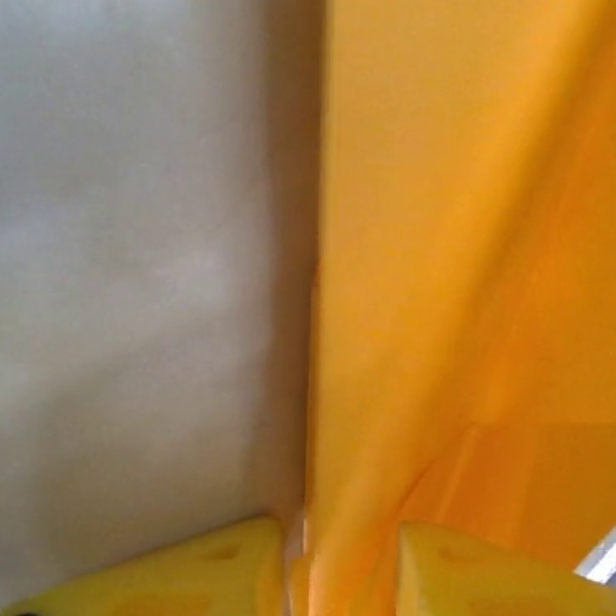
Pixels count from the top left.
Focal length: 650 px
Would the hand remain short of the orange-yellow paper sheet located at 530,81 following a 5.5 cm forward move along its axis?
nope
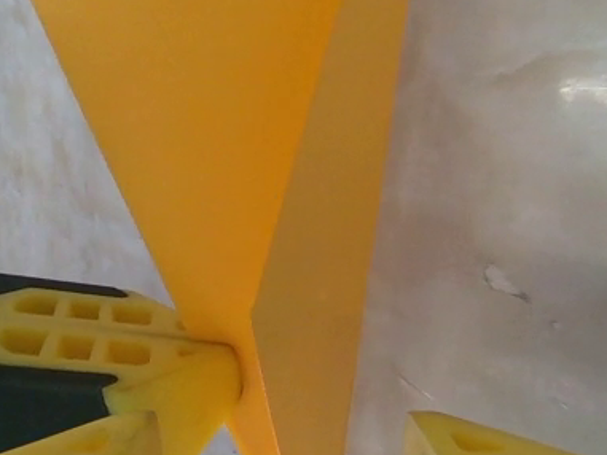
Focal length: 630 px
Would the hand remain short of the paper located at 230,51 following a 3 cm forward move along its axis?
yep
